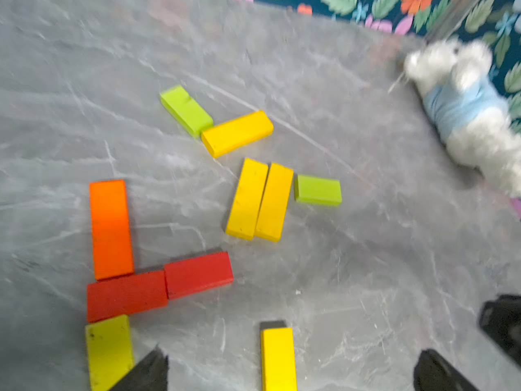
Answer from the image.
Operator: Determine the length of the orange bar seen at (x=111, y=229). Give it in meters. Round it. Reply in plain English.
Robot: The longest visible dimension of the orange bar seen at (x=111, y=229) is 0.09 meters.
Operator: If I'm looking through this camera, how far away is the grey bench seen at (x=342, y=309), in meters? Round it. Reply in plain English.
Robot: From the viewpoint of this photo, the grey bench seen at (x=342, y=309) is 0.31 meters away.
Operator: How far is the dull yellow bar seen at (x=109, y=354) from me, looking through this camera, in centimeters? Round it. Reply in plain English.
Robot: The depth of the dull yellow bar seen at (x=109, y=354) is 22 centimeters.
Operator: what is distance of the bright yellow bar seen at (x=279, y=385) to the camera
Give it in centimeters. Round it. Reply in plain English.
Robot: The bright yellow bar seen at (x=279, y=385) appears at a camera distance of 25 centimeters.
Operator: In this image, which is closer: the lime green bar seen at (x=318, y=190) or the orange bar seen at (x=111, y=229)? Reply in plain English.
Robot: Comparing the lime green bar seen at (x=318, y=190) and the orange bar seen at (x=111, y=229), the smaller distance from the camera belongs to the orange bar.
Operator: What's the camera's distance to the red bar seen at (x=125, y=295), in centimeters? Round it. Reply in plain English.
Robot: The range from the camera to the red bar seen at (x=125, y=295) is 24 centimeters.
